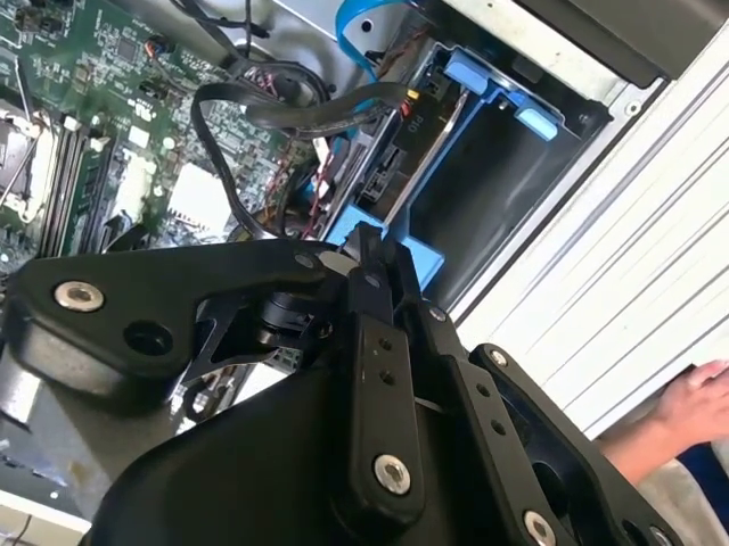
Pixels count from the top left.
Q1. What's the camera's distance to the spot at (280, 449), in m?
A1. 0.070 m

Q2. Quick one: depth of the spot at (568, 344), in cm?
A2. 40.8 cm

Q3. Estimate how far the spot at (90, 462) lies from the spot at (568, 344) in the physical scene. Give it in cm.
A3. 41.5 cm

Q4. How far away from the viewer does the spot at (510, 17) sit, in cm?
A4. 14.4 cm

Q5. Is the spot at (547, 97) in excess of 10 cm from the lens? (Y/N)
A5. Y

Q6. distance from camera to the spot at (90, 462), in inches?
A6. 2.4 in

